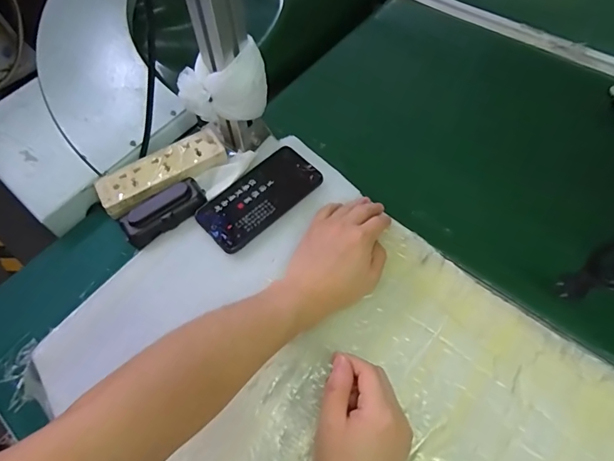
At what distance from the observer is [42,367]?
44.1 cm

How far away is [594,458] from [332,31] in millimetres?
713

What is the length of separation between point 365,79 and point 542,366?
17.37 inches

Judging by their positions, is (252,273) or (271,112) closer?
(252,273)

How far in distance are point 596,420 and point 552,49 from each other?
1.759 feet

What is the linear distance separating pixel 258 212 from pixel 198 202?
0.250ft

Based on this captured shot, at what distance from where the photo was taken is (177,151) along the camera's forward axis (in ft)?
1.79

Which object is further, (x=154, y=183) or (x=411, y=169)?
(x=411, y=169)

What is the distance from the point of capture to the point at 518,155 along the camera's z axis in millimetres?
587

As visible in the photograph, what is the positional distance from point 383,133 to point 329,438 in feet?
1.37

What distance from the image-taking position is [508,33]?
27.81 inches

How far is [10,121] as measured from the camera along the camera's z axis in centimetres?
58.9

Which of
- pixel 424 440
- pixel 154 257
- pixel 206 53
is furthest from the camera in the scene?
pixel 154 257

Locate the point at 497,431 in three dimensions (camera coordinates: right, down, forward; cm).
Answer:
(17.1, 18.1, 40.8)

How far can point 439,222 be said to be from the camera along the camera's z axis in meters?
0.56

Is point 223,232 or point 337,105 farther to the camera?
point 337,105

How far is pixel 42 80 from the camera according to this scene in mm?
620

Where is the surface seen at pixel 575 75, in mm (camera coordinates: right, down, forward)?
(379, -222, 629)

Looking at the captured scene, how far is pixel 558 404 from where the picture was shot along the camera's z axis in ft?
1.37

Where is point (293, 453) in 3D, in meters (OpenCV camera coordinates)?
(-0.014, 0.204, 0.399)

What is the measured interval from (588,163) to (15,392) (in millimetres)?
723

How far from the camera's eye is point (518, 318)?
45.9 centimetres

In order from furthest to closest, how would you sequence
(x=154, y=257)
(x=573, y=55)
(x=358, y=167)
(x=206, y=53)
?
(x=573, y=55), (x=358, y=167), (x=154, y=257), (x=206, y=53)
